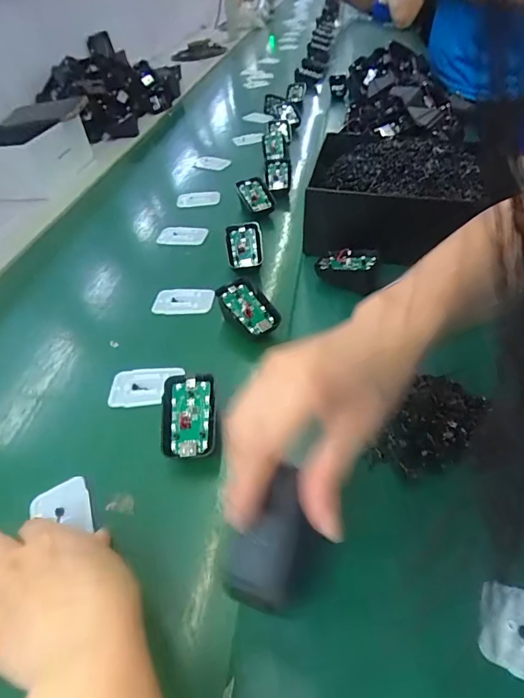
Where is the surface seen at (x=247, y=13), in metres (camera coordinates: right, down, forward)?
(-0.070, -1.578, 1.956)

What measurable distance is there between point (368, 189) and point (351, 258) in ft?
0.319

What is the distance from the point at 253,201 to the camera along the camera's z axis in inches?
23.89

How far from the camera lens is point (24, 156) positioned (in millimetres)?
679

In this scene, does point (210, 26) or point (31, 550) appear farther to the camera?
point (210, 26)

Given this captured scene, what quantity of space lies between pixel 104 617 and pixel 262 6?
8.254 ft

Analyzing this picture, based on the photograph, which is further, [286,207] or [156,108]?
[156,108]

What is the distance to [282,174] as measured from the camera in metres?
0.667

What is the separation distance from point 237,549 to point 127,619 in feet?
0.192

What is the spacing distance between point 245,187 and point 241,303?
0.885 feet

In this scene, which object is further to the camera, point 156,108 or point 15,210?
point 156,108

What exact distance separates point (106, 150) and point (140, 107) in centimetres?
21.0

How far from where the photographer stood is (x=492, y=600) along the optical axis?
0.251 m

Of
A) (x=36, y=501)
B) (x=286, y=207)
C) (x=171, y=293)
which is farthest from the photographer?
(x=286, y=207)

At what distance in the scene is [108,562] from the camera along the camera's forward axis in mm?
225

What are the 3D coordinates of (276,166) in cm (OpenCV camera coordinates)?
(2.3, -29.6, 67.4)

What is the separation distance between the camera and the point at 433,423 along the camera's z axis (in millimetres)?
329

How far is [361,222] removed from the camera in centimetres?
47.5

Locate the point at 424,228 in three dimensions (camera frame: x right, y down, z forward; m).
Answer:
(0.186, -0.138, 0.476)

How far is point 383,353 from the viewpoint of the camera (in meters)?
0.217

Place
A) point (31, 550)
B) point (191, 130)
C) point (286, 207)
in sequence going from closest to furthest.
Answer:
point (31, 550), point (286, 207), point (191, 130)

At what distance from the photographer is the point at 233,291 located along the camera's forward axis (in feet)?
1.444

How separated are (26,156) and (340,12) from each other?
1.762m
